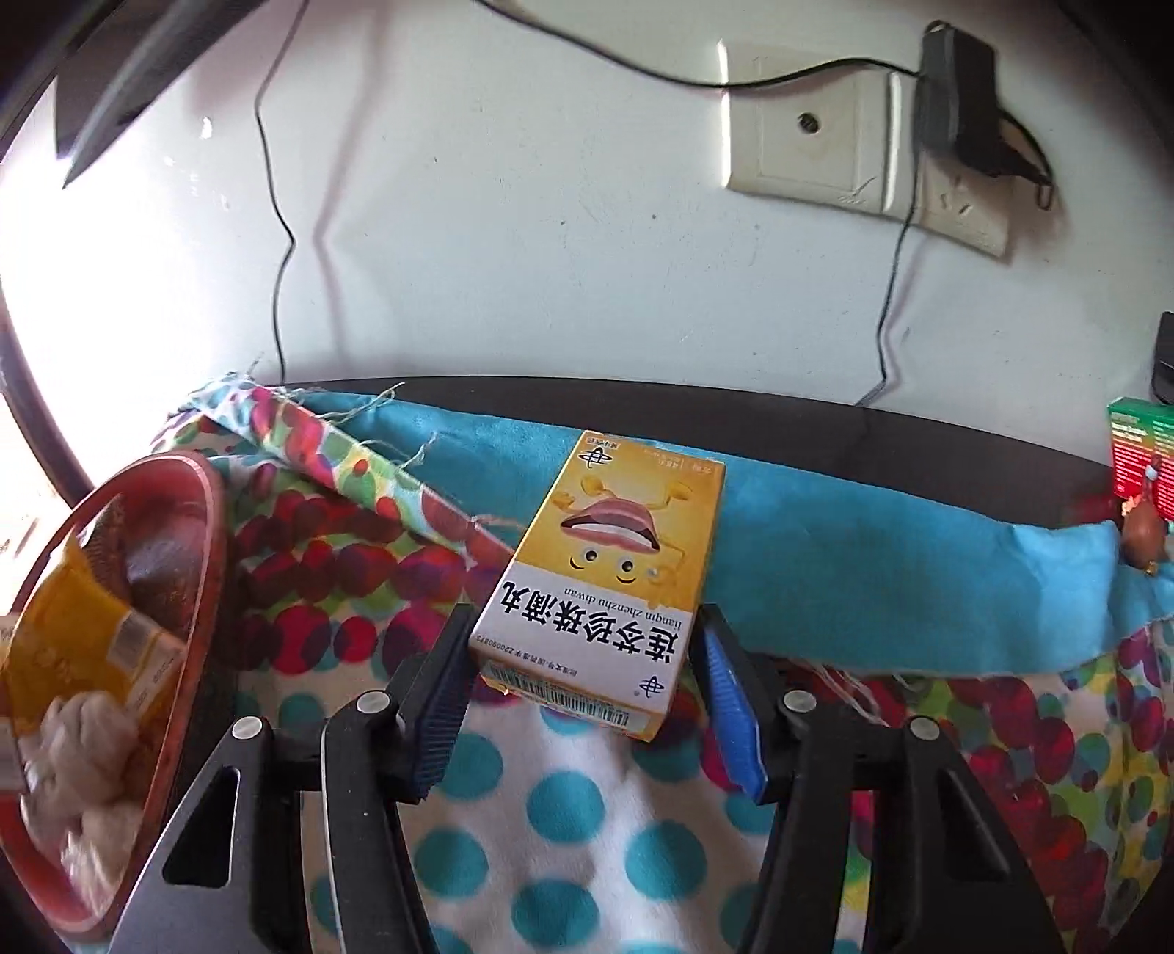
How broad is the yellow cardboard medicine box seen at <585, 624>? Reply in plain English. The breadth of the yellow cardboard medicine box seen at <585, 624> is about 5.0 centimeters.
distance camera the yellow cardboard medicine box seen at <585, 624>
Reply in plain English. Measured from the camera, the yellow cardboard medicine box seen at <585, 624> is 10.5 centimeters away.
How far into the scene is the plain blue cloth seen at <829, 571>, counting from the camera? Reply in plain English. The camera is separated from the plain blue cloth seen at <829, 571> by 15.7 centimeters.
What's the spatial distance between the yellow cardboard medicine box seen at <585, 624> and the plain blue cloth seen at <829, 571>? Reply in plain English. The distance from the yellow cardboard medicine box seen at <585, 624> to the plain blue cloth seen at <829, 571> is 10.8 centimeters.
